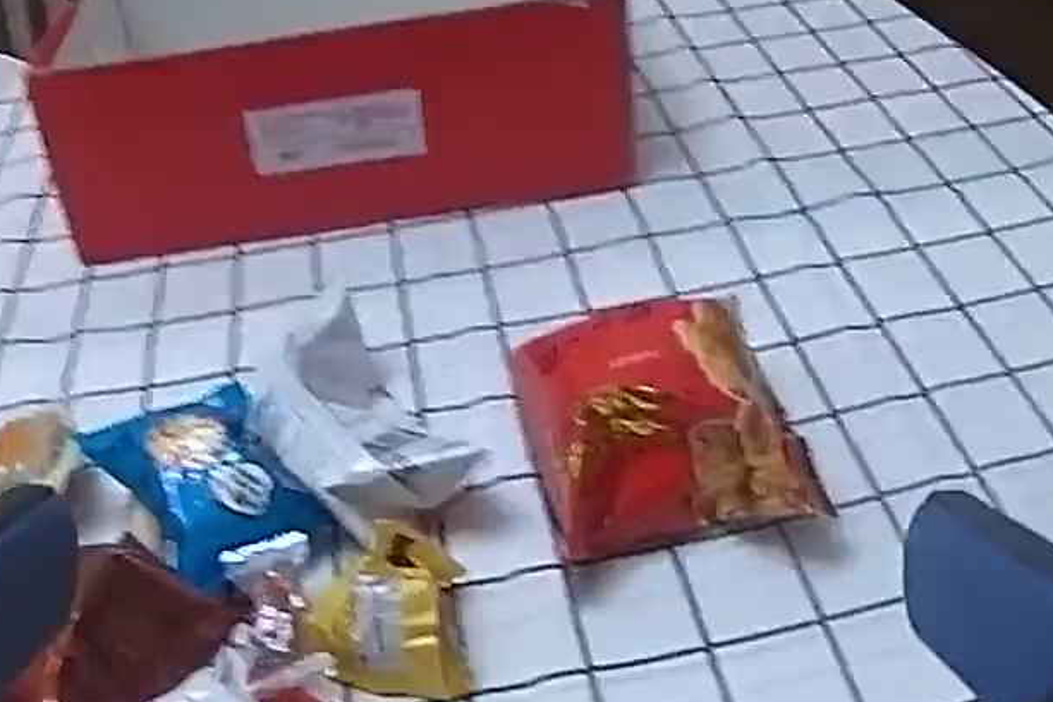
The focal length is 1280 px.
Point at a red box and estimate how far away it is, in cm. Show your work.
Position in the image: (385, 50)
Endpoints: (32, 105), (625, 18)
Size in pixels = sqrt((625 - 32)**2 + (105 - 18)**2) = 599 px
Actual size ~ 27.5 cm
Depth = focal length * actual size / size in pixels = 1280 * 27.5 / 599 = 58.8 cm
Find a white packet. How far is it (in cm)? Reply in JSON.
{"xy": [328, 414], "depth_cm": 43.5}
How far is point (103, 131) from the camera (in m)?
0.58
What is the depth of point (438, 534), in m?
0.44
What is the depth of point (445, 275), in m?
0.58
